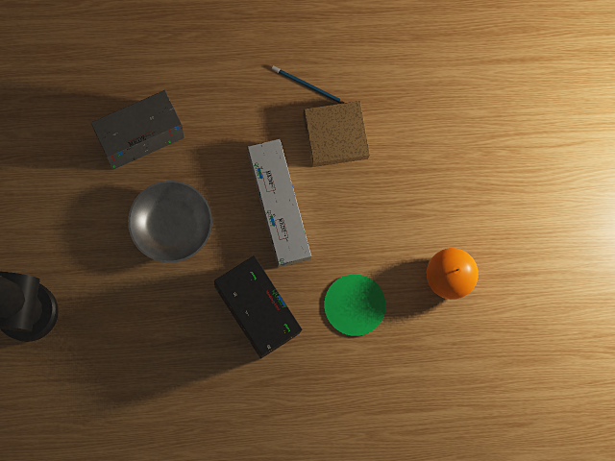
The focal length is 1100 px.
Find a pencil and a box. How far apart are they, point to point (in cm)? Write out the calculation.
Pencil: at (307, 84), depth ≈ 173.7 cm
Box: at (336, 133), depth ≈ 170.2 cm
Difference across the image ≈ 9.3 cm
Depth difference = 173.7 - 170.2 = 3.5 cm
Total distance = √(difference across the image² + depth difference²) = √(9.3² + 3.5²) = 9.9 cm
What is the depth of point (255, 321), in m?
1.59
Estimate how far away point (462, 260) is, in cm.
163.9
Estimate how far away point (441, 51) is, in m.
1.77
